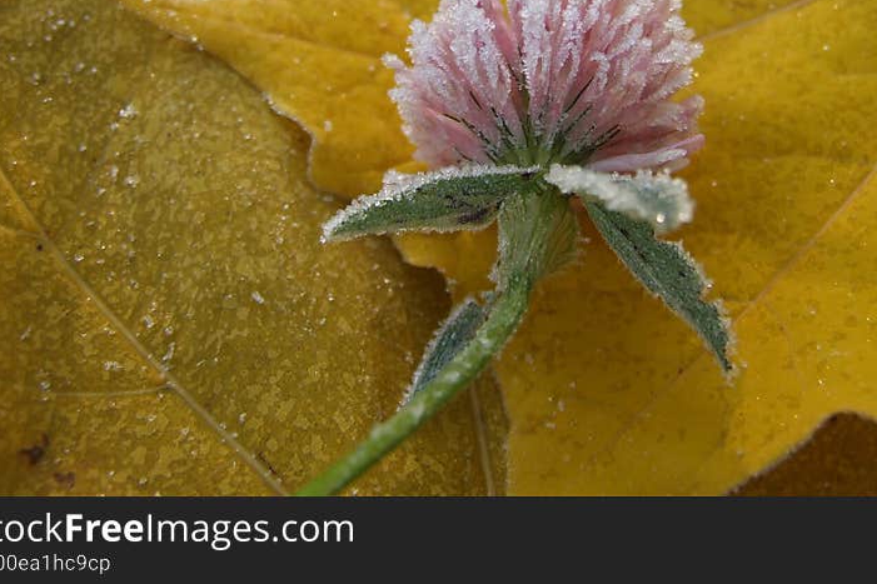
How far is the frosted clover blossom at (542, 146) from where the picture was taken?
0.144 meters
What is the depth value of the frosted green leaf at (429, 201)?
0.141 meters
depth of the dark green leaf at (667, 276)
0.139 meters
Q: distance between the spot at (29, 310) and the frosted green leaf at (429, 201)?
0.035 meters
